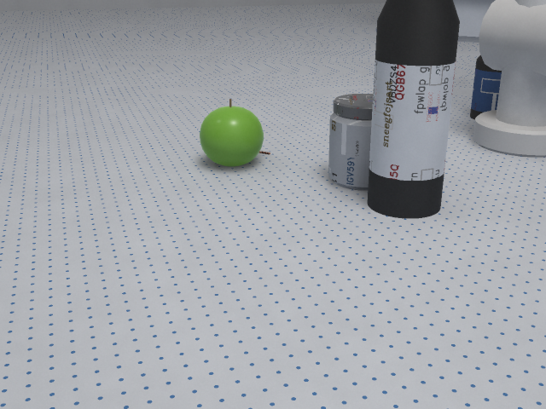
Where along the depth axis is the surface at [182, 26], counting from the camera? Roughly 92.3 inches.
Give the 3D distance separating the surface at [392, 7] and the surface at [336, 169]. Roughly 7.7 inches.
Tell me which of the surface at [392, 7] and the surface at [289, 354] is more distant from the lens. The surface at [392, 7].
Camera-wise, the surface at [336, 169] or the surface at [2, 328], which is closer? The surface at [2, 328].
